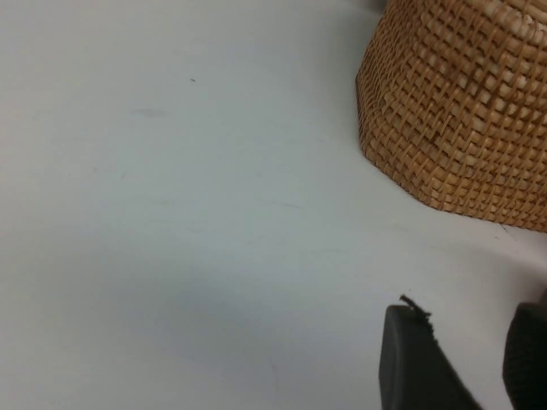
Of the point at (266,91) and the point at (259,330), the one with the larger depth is the point at (266,91).
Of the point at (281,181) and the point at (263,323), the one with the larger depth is the point at (281,181).
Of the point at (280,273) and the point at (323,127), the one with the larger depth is the point at (323,127).
